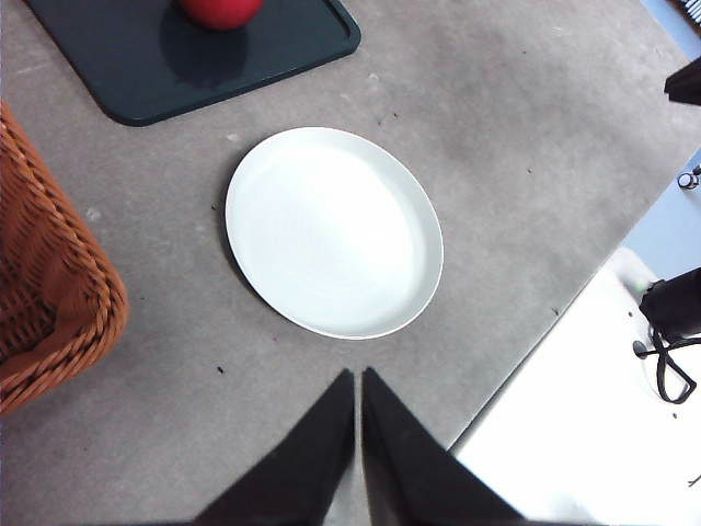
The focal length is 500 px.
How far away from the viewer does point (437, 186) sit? 487 millimetres.
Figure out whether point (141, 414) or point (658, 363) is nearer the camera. Point (141, 414).
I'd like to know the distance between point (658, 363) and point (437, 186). 297 millimetres.
